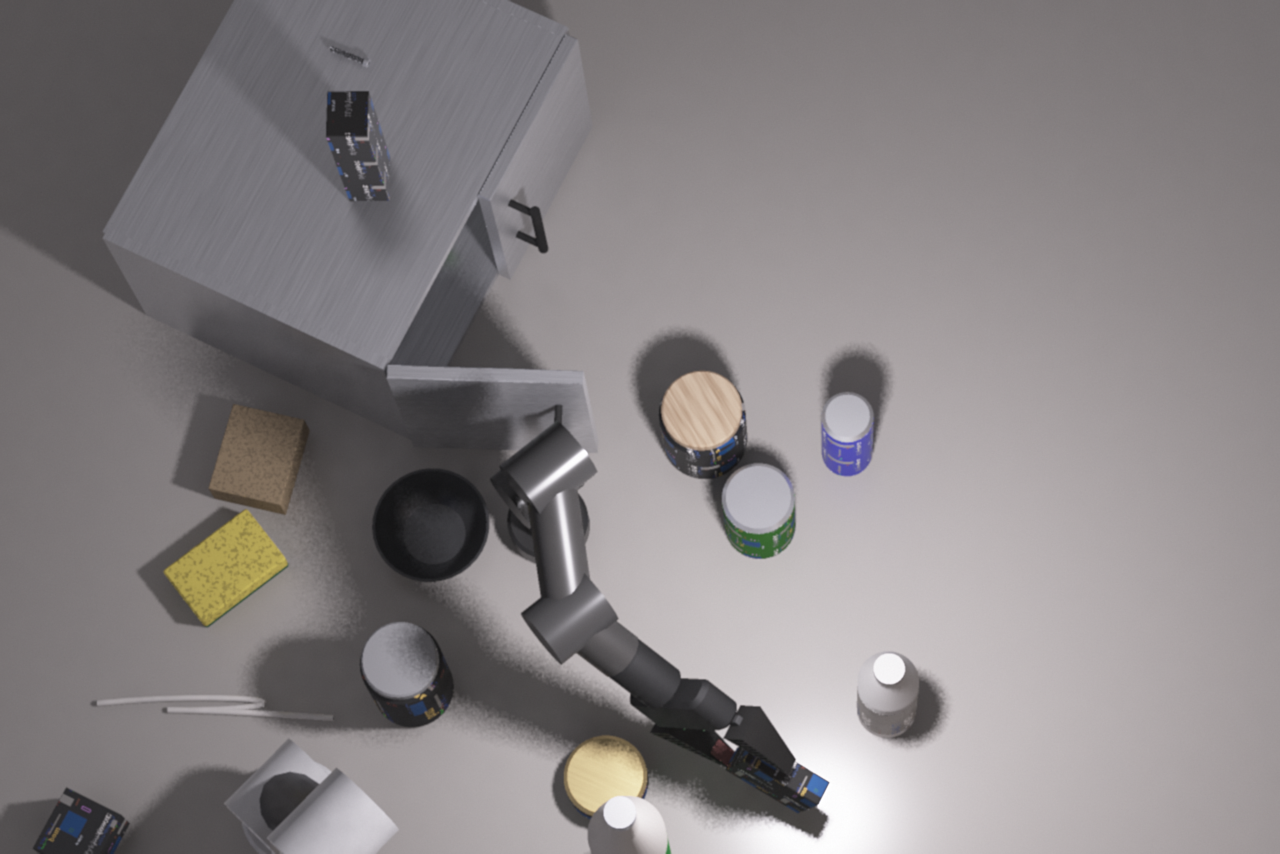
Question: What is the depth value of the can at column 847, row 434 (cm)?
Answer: 360 centimetres

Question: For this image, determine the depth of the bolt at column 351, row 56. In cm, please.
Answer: 362 centimetres

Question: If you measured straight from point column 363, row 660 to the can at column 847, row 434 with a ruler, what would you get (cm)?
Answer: 54 centimetres

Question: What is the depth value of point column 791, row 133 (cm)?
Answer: 384 centimetres

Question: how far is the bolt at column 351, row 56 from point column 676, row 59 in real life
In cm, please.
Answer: 42 centimetres

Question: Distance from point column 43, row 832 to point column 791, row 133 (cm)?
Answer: 108 centimetres

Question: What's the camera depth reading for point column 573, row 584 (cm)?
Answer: 340 centimetres

